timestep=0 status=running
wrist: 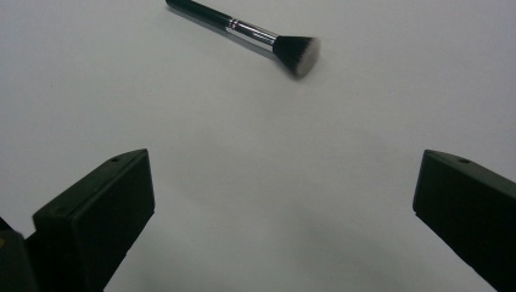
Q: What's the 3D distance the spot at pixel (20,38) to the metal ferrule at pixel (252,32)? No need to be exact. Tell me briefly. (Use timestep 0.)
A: Somewhere around 9in.
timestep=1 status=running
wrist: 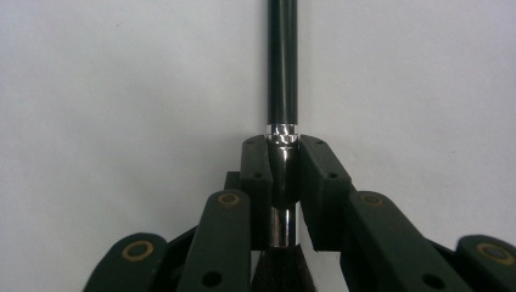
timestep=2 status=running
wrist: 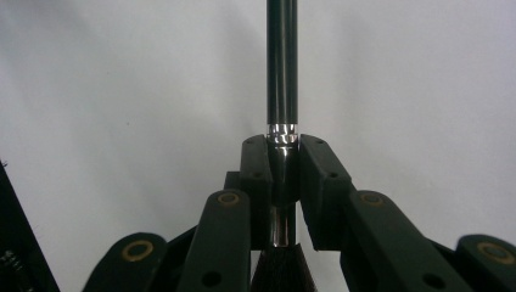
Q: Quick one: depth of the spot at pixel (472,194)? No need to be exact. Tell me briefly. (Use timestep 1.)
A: Close to 4in.
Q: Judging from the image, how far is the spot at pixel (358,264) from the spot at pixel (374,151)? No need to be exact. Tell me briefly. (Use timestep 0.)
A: Somewhere around 3in.
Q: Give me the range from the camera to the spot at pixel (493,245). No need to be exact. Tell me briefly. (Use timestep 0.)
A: 3in from the camera.
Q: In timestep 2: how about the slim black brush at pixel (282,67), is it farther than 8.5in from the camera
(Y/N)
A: N.
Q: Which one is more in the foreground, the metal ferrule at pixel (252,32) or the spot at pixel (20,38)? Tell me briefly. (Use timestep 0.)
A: The nearer one is the metal ferrule at pixel (252,32).
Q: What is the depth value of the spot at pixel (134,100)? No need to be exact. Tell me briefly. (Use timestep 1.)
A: Roughly 4in from the viewpoint.
